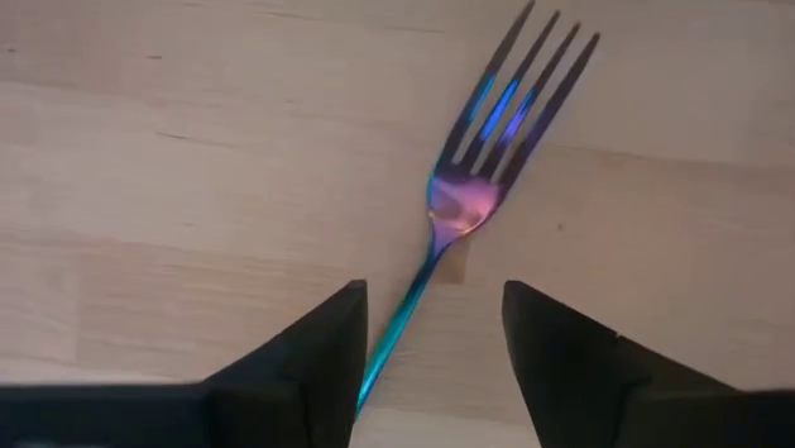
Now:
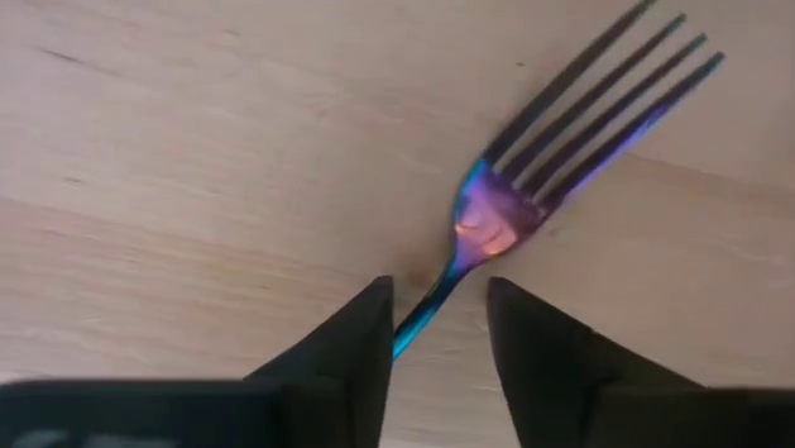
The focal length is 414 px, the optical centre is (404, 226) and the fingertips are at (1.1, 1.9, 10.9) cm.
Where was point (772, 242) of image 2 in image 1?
[778, 219]
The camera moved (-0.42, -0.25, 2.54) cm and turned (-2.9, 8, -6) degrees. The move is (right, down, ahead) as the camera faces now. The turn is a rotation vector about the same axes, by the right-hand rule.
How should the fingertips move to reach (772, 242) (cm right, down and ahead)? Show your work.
Match in image 1: (778, 219)
Lens distortion: small
With the camera's turn undone = (778, 219) rotated by (2.9, -8, 6) degrees = (684, 232)
Shift in x = 684 - 772 = -88 px
Pixels from centre = 684 - 404 = 280 px
Depth = (focal length * move right - pixels from centre * move ahead) / shift = (414 * (-0.42) - 280 * 2.54) / (-88) = (-173.88 - 711.2) / (-88) = -885.08 / (-88) = 10.1 cm
Right of the camera = (x - centre x) * depth / focal length = (772 - 404) * 10.1 / 414 = 9.0 cm
Down from the camera = (y - centre y) * depth / focal length = (242 - 226) * 10.1 / 414 = 0.4 cm
From the fingertips = (right, down, depth) - fingertips = (9.0, 0.4, 10.1) - (1.1, 1.9, 10.9) = (7.9, -1.5, -0.8) cm
Would closing now pinch that exact spot? no
